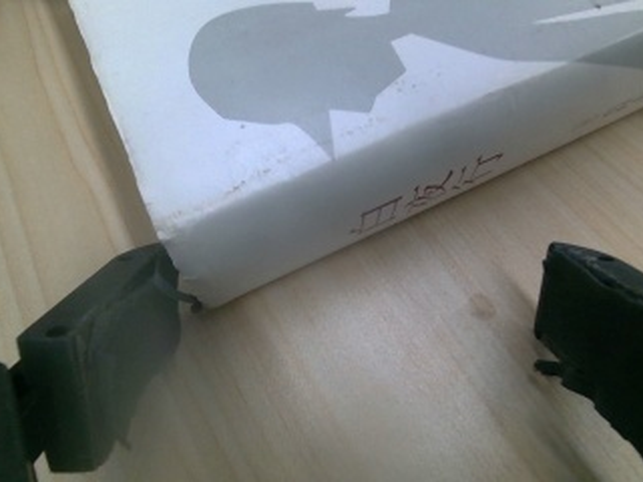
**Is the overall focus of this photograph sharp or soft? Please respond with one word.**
Soft

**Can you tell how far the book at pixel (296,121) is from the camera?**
3.1 inches

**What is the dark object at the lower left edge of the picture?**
A gripper finger

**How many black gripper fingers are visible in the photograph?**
Two gripper fingers

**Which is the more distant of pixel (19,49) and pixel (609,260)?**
pixel (19,49)

